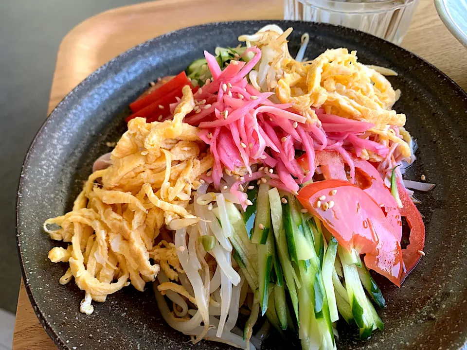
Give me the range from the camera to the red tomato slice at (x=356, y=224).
24.8 cm
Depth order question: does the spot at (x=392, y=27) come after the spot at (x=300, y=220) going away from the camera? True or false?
true
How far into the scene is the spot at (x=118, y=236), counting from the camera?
26.6 cm
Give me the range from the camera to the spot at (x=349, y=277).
25.3 cm
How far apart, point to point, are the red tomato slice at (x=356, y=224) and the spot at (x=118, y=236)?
11.3 cm
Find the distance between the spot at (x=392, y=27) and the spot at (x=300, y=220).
17.6 cm
